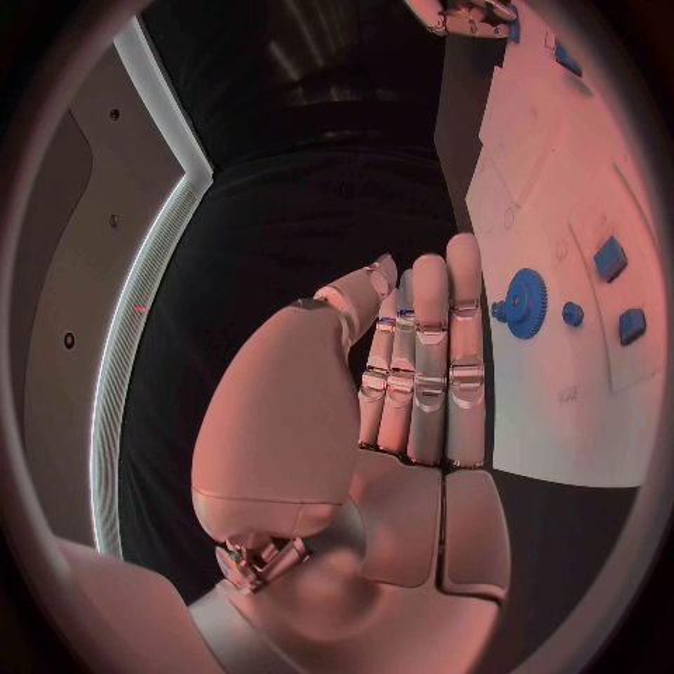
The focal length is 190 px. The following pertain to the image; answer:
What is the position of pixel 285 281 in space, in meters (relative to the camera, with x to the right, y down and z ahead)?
(-0.236, -0.197, 0.804)

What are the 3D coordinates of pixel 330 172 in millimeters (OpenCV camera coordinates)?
(-56, -791, 984)

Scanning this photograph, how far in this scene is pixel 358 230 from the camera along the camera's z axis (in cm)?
83.3

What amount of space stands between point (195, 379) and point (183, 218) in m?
1.11

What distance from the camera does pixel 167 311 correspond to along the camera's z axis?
0.87 metres

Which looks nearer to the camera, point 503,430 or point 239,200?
point 503,430

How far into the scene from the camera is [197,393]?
714mm

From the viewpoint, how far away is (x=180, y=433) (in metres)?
0.67

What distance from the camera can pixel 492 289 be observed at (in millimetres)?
237

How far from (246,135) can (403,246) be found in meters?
1.35

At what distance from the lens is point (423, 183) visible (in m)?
0.89

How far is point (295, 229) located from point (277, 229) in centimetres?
10.5

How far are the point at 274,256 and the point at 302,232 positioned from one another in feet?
0.54

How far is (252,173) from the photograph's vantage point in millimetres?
1114

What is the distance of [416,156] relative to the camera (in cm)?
96.3

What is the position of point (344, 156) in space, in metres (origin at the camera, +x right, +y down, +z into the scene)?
(0.029, -0.924, 1.018)

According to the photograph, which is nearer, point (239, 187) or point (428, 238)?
point (428, 238)

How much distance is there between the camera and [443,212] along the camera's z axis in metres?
0.82

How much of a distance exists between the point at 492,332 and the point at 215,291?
107.5 cm

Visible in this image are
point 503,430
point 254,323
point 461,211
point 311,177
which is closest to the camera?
point 503,430

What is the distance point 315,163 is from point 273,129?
0.45m

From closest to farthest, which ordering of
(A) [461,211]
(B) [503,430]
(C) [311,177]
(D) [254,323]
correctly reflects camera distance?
(B) [503,430]
(A) [461,211]
(D) [254,323]
(C) [311,177]

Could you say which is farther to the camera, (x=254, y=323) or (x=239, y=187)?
(x=239, y=187)
